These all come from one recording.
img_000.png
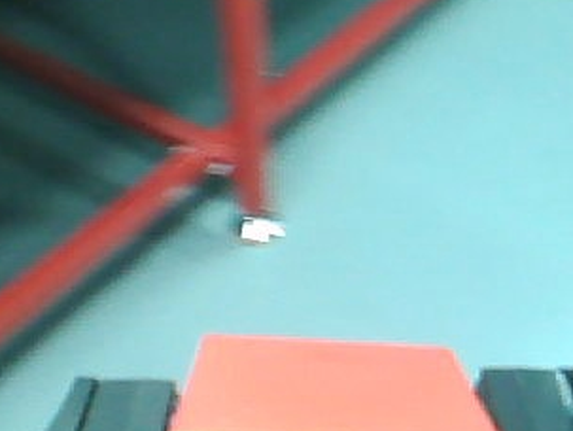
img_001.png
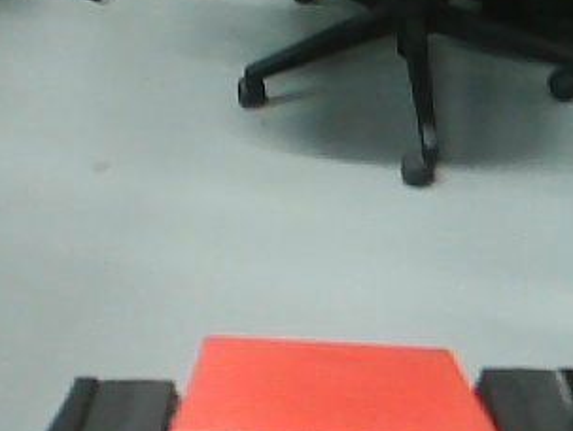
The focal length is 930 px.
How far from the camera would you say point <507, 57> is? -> 5.7ft
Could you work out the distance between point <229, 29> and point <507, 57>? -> 1.8ft
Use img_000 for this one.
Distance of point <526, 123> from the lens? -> 5.5ft
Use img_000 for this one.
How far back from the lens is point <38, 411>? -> 4.3ft
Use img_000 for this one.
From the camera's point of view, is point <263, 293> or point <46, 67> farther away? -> point <46, 67>
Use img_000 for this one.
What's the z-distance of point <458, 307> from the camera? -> 4.5ft
